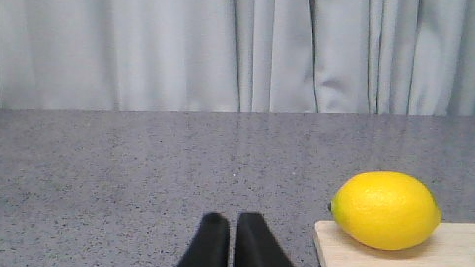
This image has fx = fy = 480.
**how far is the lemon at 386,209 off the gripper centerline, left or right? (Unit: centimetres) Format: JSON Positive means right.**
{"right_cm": 12.9}

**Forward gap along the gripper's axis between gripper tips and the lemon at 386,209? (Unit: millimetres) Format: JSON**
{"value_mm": 245}

